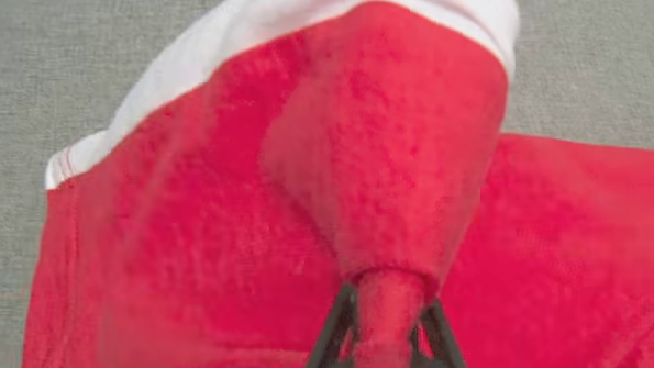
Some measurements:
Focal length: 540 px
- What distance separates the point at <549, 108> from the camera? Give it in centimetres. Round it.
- Around 24 cm.
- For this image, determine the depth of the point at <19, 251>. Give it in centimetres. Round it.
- Its depth is about 21 cm.
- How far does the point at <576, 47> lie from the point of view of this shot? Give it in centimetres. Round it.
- Somewhere near 26 cm.
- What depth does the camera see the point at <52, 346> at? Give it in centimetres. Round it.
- I'd say 18 cm.
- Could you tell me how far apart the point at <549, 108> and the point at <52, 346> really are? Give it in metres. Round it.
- 0.22 m
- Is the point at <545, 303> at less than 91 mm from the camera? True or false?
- false
